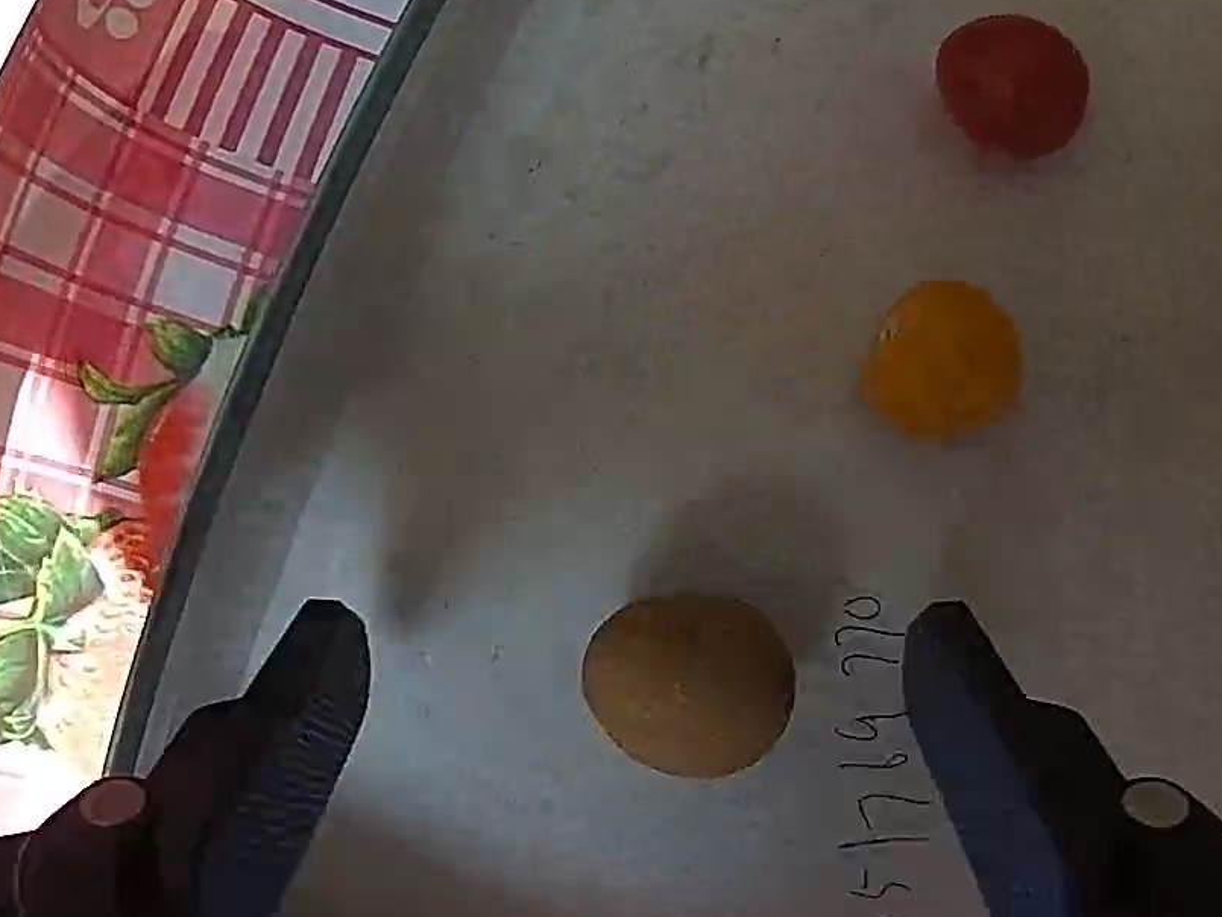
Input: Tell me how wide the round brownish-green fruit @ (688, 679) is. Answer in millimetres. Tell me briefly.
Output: The width of the round brownish-green fruit @ (688, 679) is 27 mm.
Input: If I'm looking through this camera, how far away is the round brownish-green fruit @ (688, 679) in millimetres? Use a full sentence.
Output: The distance between the lens and the round brownish-green fruit @ (688, 679) is 109 mm.
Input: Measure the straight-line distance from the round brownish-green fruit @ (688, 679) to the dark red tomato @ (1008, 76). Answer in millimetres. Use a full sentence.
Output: The distance separating the round brownish-green fruit @ (688, 679) and the dark red tomato @ (1008, 76) is roughly 94 mm.
